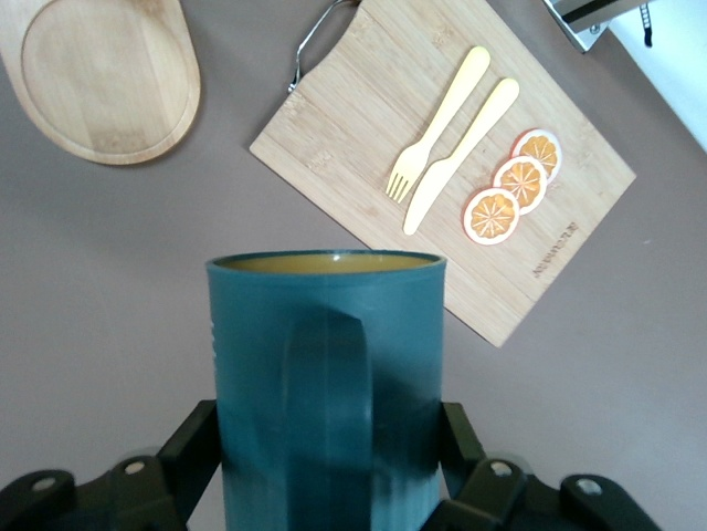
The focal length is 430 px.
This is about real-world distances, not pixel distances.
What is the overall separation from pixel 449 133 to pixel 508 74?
80mm

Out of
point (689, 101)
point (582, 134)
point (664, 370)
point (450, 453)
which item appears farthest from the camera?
point (664, 370)

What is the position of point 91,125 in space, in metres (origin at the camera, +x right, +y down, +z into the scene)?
(-0.214, -0.116, 0.341)

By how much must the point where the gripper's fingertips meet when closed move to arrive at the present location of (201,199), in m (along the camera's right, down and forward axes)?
(-0.128, -0.125, 0.216)

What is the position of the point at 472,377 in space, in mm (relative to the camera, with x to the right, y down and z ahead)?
(131, 122, 485)

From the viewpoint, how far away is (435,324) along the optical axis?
0.126 m

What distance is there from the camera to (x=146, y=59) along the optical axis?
0.339m

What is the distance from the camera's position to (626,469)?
1.880 ft

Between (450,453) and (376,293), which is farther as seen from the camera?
(450,453)

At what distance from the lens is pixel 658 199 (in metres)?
0.490

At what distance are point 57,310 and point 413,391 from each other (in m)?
0.376

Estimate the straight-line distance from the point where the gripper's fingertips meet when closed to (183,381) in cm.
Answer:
29.5

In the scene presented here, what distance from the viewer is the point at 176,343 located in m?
0.402

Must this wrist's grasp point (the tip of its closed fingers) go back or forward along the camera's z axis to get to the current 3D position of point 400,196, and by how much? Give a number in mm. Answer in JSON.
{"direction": "forward", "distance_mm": 237}

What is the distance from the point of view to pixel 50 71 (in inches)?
12.89

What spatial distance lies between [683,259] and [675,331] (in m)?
0.094

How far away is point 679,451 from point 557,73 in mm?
537

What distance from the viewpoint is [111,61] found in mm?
334

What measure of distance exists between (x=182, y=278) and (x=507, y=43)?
370 mm

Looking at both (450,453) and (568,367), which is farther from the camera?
(568,367)

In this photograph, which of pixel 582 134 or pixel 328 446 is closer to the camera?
pixel 328 446

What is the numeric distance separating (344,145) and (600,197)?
282mm

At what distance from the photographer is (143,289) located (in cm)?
38.5

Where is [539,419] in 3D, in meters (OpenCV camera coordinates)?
(0.223, 0.183, 0.521)

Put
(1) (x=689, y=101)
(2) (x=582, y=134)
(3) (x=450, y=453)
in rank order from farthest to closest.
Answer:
(1) (x=689, y=101), (2) (x=582, y=134), (3) (x=450, y=453)

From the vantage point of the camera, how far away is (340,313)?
0.105 meters

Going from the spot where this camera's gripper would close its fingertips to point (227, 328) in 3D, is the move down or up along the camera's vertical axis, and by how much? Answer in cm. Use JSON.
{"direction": "up", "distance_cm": 4.7}
